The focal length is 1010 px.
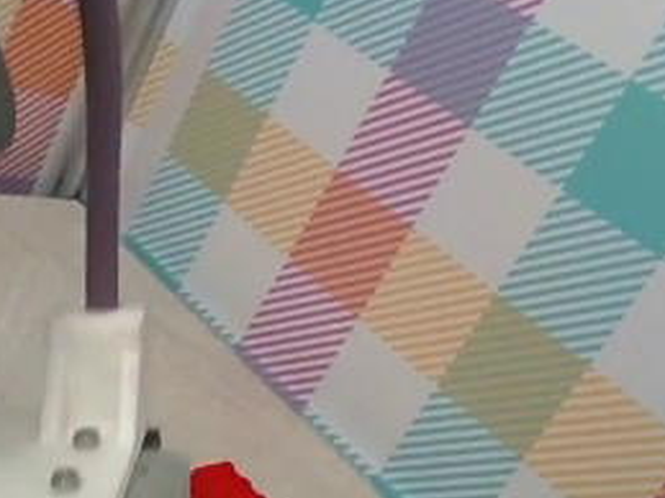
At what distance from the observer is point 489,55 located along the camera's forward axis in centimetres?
75.0

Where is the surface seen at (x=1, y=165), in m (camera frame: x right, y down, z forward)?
(-0.307, -0.077, 0.945)

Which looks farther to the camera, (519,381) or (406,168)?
(406,168)

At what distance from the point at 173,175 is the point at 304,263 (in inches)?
6.79

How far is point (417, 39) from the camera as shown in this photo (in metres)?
0.79

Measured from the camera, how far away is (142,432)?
0.21 meters

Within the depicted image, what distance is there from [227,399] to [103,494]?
1.896 feet

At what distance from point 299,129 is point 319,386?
214 mm

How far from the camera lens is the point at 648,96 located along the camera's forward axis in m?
0.68

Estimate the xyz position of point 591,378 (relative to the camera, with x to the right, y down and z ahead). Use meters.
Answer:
(0.180, 0.090, 0.693)

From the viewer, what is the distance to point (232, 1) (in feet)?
2.94

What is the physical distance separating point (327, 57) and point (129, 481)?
66.9 centimetres

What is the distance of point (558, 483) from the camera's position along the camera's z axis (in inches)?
27.66

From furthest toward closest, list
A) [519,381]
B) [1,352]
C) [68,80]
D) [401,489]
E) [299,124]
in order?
[68,80], [299,124], [401,489], [519,381], [1,352]

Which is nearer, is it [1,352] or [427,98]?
[1,352]

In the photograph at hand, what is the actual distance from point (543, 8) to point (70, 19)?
422mm

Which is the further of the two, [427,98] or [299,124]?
[299,124]

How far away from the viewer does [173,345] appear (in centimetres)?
79.5

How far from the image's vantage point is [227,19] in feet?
2.96

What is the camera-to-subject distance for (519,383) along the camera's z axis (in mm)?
723

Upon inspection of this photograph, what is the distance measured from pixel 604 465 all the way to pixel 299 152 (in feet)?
1.17

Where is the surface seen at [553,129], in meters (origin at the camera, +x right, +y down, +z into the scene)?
(0.156, -0.084, 0.717)

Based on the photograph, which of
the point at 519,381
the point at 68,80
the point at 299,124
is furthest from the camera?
the point at 68,80
